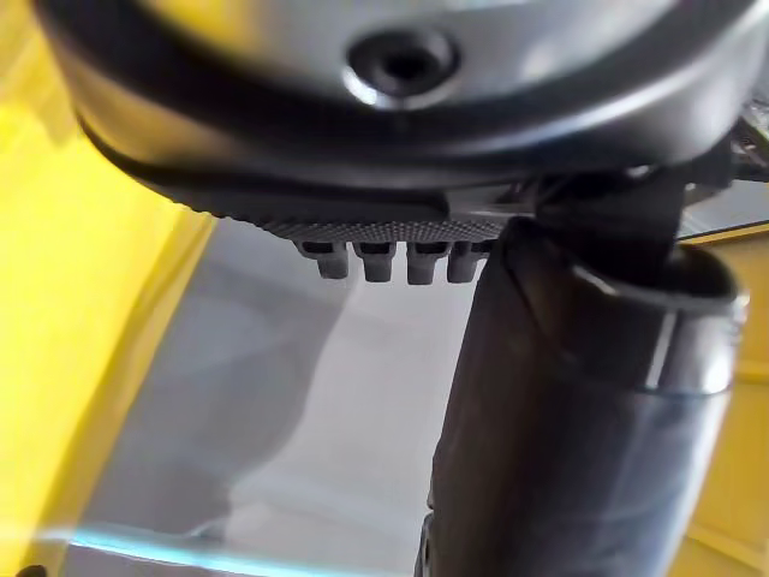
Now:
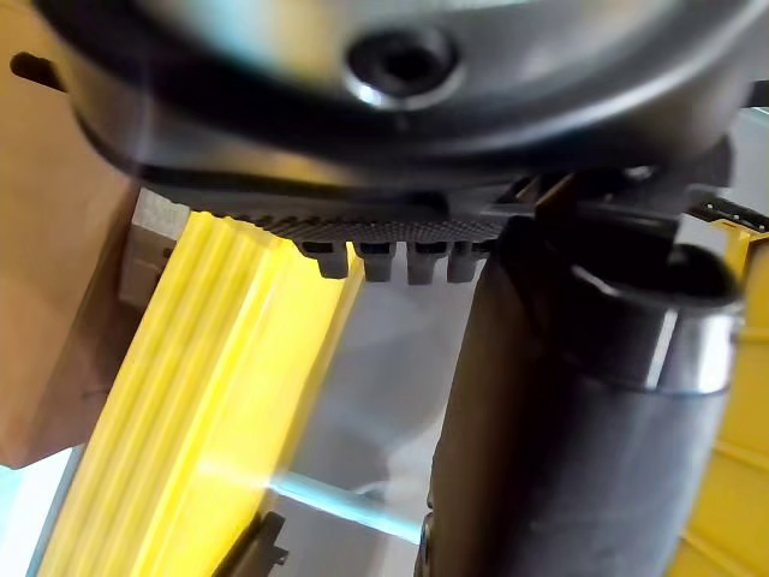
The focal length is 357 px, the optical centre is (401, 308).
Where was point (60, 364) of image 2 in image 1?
out of view
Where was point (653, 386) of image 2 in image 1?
moved
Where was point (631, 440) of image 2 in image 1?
moved
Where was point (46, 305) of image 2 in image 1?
out of view
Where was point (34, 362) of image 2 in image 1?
out of view
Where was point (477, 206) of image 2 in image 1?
on the gripper
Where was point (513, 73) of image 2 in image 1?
moved
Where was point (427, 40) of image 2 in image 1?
on the gripper
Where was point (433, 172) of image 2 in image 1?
on the gripper
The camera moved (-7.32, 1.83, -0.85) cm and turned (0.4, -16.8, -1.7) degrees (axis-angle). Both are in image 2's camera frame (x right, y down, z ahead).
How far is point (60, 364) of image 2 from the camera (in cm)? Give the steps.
In image 1: out of view, so can't triangulate
Depth ≈ 39.3 cm
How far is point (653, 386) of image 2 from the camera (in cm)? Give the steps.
In image 1: it moved, so can't triangulate
Depth ≈ 4.2 cm
